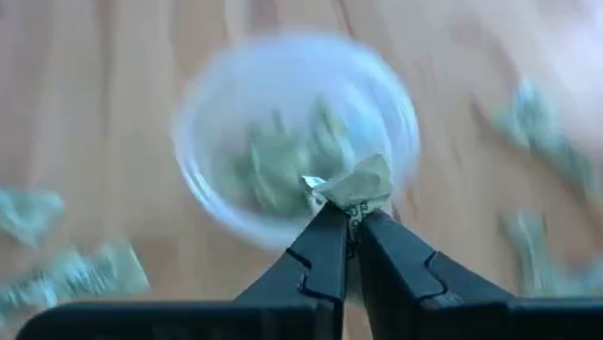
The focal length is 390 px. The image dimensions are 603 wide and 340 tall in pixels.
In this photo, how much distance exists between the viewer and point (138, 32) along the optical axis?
312mm

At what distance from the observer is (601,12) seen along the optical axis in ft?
1.082

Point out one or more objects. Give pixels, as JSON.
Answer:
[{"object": "round clear plastic bowl", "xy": [294, 134]}]

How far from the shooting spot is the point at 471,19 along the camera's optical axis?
32.4 cm

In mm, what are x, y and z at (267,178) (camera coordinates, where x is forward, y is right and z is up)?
(199, -17, -4)

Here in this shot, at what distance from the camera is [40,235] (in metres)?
0.235

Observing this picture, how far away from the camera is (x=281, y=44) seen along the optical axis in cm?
19.5

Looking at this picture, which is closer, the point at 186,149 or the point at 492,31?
the point at 186,149

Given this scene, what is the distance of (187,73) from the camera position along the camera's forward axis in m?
0.294

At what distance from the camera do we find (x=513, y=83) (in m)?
0.292

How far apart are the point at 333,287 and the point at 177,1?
0.330 m

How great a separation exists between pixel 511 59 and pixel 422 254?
291 millimetres

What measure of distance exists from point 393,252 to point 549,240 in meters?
0.212

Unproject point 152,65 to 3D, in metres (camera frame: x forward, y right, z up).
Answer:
(0.297, -0.112, 0.079)

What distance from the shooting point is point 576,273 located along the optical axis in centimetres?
22.3

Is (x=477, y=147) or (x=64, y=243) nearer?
(x=64, y=243)

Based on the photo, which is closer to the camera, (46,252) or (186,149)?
(186,149)

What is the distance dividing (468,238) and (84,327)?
0.776ft
